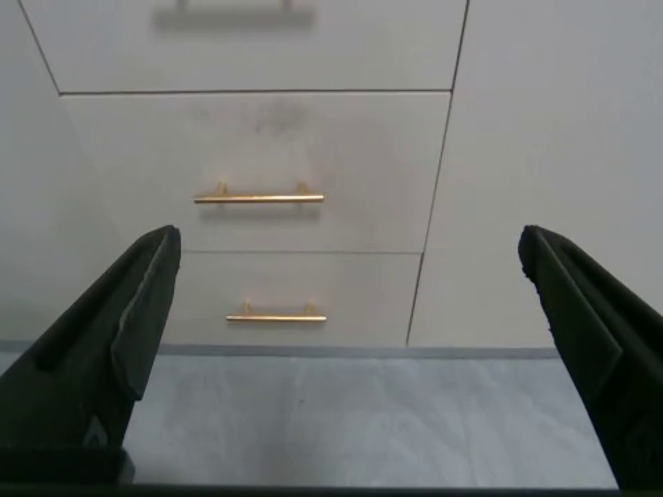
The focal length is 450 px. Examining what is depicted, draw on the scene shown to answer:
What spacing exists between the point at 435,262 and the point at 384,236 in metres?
0.092

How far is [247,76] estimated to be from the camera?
1.457ft

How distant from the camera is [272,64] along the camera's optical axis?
1.427ft

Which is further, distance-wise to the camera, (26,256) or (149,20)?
(26,256)

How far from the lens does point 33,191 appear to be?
55.1 cm

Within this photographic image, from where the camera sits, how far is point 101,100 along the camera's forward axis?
45.9cm

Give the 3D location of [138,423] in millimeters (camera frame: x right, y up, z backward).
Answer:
(-292, -265, -675)

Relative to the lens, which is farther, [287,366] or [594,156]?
[287,366]

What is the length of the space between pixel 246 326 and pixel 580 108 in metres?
0.557

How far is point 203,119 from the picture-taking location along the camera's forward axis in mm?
476

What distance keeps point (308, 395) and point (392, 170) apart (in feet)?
1.245

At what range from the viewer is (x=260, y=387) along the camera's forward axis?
0.711 metres

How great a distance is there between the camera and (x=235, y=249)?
618 millimetres

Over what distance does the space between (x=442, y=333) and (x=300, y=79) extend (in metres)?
0.495

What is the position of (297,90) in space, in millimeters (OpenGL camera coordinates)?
(-35, 161, -457)

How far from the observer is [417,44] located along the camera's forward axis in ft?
1.392

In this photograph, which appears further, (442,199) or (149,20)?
(442,199)

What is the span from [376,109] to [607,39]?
22.1cm

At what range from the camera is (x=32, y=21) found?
404 millimetres

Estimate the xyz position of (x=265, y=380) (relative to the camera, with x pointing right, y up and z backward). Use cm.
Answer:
(-10.5, -21.0, -71.8)

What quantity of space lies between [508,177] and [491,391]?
1.163 ft
